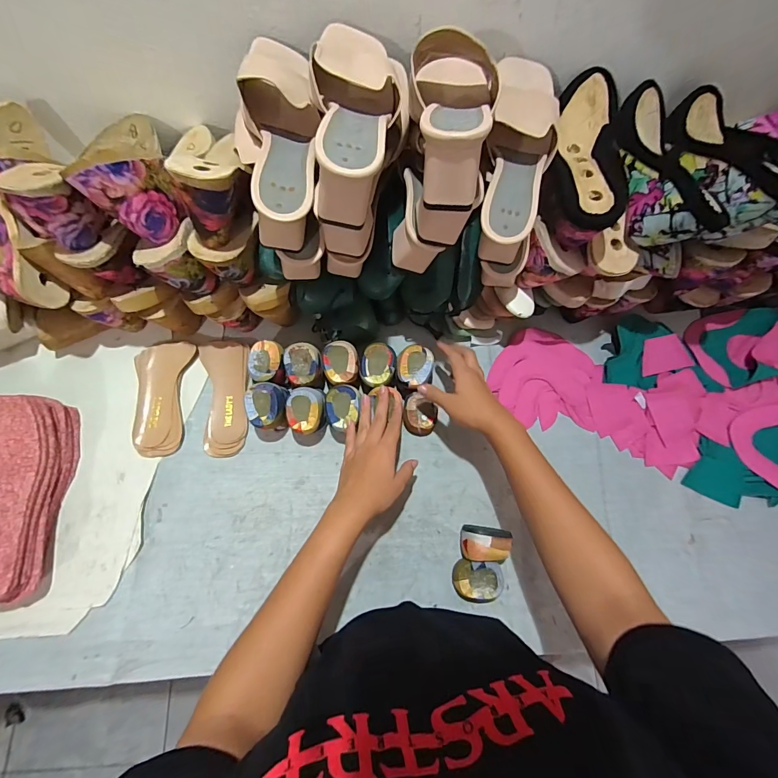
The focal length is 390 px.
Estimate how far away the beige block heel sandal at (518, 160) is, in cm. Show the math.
Endpoints: (532, 60), (504, 264)
Actual size ≈ 24.3 cm
Apparent size = √((532 − 504)² + (264 − 60)²) = 206 px
Depth = focal length × actual size ÷ apparent size = 390 × 24.3 ÷ 206 = 46.0 cm
